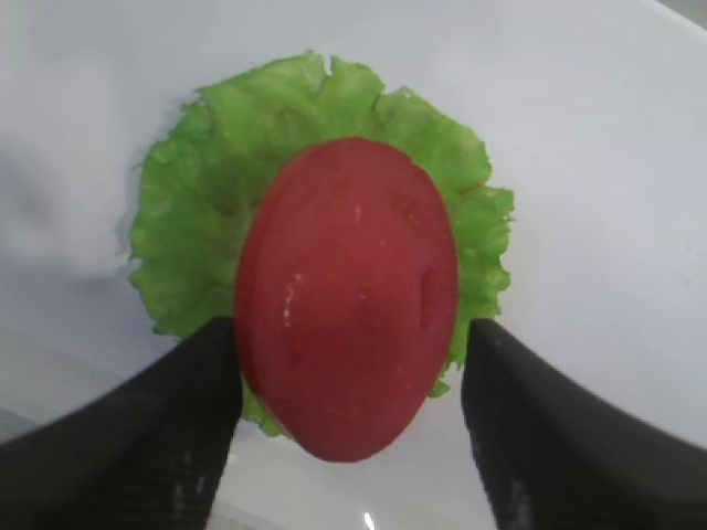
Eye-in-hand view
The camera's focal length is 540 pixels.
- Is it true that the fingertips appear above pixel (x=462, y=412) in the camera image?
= yes
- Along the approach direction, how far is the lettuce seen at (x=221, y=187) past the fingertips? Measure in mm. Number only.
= 56
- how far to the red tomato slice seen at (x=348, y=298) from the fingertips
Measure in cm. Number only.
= 1.4
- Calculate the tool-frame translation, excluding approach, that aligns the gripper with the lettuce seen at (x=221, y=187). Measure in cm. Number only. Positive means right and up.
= (-4.1, 2.5)
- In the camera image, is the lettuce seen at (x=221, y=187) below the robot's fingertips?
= no
